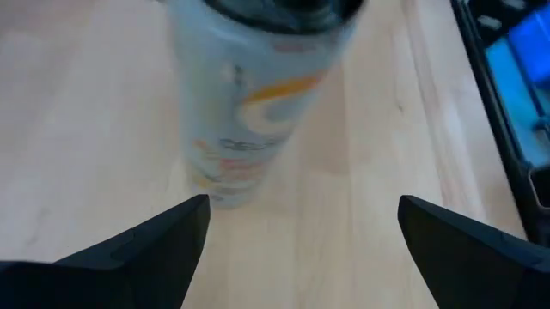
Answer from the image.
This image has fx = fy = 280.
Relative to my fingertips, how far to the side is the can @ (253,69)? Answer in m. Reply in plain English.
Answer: The side offset from the fingertips to the can @ (253,69) works out to 0.017 m to the left.
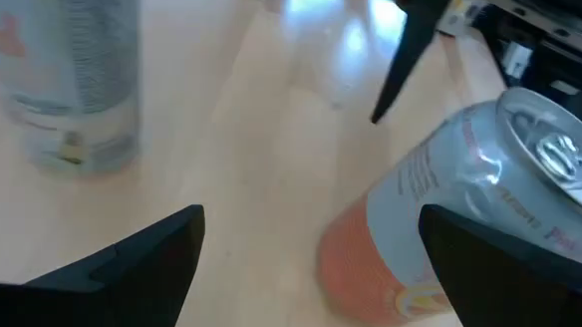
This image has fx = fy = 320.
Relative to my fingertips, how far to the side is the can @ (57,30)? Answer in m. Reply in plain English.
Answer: The side offset from the fingertips to the can @ (57,30) works out to 0.080 m to the left.
